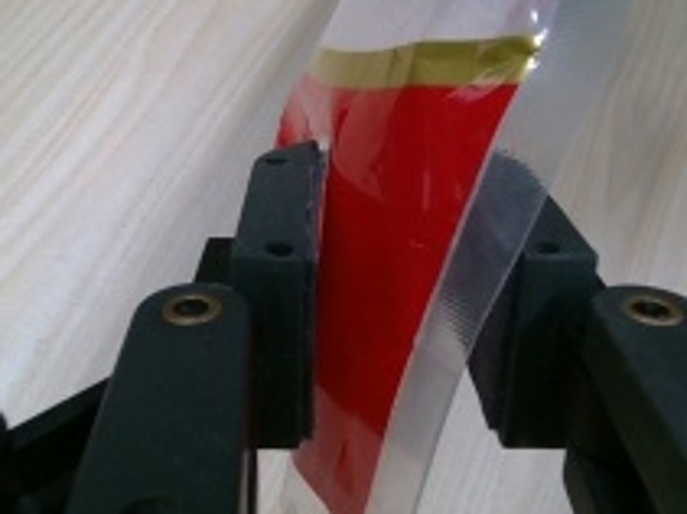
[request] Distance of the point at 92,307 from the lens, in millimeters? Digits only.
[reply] 241
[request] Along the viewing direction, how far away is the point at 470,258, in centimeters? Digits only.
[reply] 8.1
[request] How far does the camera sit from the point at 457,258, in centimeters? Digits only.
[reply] 8.0
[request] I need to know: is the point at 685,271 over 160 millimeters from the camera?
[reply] Yes.
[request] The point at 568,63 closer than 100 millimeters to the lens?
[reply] Yes.
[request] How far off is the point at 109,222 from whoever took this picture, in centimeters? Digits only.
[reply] 25.6
